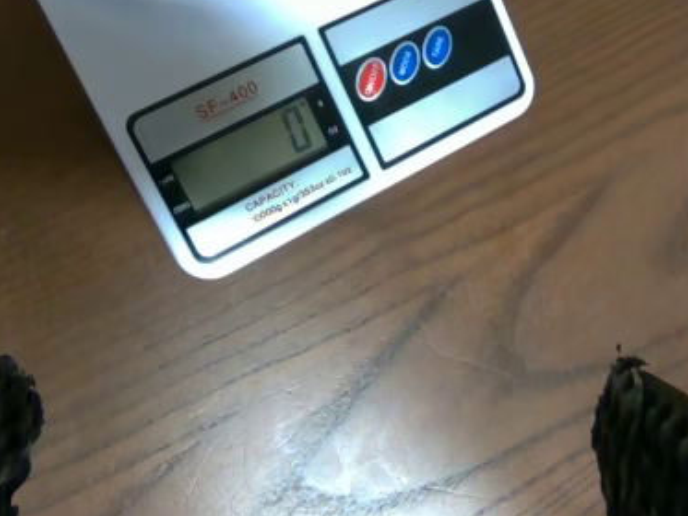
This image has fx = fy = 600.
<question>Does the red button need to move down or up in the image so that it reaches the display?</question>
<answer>down</answer>
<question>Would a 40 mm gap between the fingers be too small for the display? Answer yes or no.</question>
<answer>no</answer>
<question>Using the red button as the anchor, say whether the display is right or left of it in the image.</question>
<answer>left</answer>
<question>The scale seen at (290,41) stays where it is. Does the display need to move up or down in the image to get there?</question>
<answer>up</answer>
